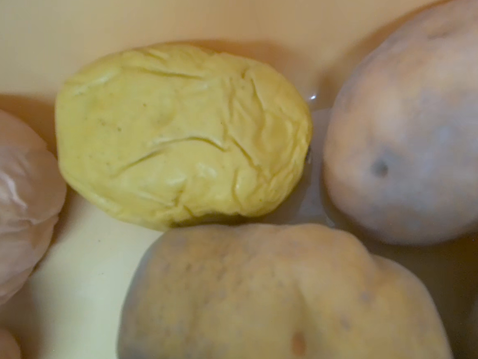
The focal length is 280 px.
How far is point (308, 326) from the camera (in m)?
0.061
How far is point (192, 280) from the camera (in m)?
0.069
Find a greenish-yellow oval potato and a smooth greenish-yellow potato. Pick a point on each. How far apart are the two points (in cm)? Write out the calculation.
Greenish-yellow oval potato: pixel (183, 125), depth ~ 7.6 cm
Smooth greenish-yellow potato: pixel (285, 345), depth ~ 6.0 cm
Offset across the image ~ 5.5 cm
Depth offset = 7.6 - 6.0 = 1.6 cm
Distance = sqrt(offset across the image**2 + depth offset**2) = sqrt(5.5**2 + 1.6**2) = 5.7 cm
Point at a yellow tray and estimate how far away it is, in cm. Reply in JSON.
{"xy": [8, 20], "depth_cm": 7.7}
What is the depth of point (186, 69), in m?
0.076
